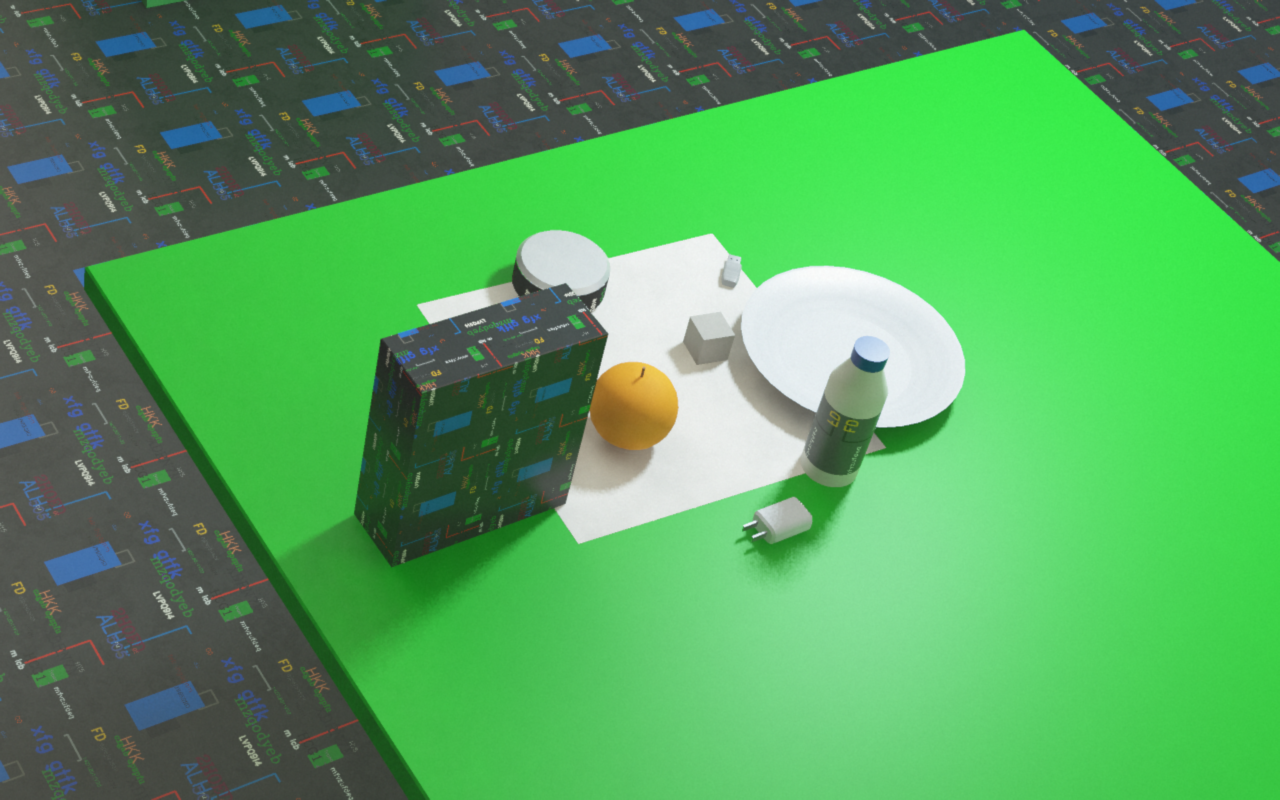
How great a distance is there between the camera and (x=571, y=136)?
11.516ft

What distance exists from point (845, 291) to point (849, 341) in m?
0.058

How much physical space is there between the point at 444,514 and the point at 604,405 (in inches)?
7.26

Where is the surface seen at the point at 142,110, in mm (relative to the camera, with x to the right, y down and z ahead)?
(-767, -446, 3348)

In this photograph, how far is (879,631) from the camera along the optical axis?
1.738 metres

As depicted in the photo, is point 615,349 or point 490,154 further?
point 490,154

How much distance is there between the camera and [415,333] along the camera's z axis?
5.229 feet

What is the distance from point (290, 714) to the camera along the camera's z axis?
2.609m

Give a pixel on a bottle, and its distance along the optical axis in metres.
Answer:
(847, 415), 1.784 metres

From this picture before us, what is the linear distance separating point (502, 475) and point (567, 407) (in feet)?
0.245

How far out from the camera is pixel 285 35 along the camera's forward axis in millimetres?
3552

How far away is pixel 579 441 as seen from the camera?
1715mm

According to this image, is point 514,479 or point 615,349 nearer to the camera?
point 514,479

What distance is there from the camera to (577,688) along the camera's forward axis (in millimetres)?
1638

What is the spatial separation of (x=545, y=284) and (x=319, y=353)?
20.9 cm

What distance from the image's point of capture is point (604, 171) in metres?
2.085

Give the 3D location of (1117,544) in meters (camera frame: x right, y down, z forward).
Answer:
(0.409, 0.124, 1.861)

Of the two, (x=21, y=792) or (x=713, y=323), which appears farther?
(x=21, y=792)

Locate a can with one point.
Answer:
(561, 265)
